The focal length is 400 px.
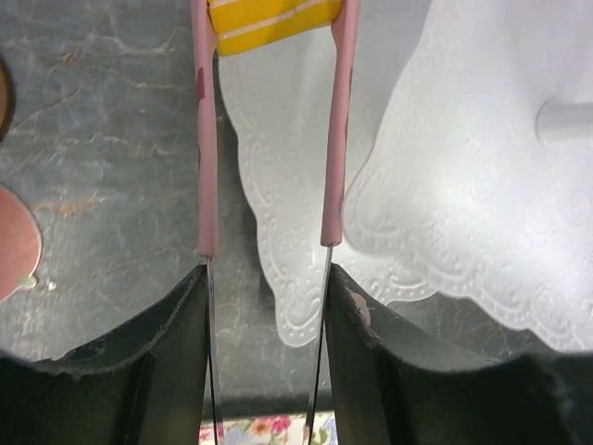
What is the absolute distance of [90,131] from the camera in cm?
23.6

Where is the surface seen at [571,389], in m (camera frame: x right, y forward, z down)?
(0.022, 0.034, 0.014)

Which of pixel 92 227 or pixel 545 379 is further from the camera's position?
pixel 92 227

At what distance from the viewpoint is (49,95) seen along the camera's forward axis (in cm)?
22.5

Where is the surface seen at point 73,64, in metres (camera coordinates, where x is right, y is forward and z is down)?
(-0.132, 0.228, -0.094)

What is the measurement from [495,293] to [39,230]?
0.25m

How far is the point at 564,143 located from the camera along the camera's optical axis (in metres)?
0.18

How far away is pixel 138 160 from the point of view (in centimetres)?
24.9

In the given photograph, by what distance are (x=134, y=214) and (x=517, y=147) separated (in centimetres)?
21.3

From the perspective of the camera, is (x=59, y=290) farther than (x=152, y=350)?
Yes

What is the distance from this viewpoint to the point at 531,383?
0.123ft

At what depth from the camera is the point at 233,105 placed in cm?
25.0

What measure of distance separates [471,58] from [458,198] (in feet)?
0.17

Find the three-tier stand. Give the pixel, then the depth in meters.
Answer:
(522, 233), 0.178 meters

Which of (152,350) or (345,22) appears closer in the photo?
(152,350)

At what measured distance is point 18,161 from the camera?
8.80 inches

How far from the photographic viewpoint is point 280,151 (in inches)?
10.71

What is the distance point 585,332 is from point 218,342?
216 millimetres
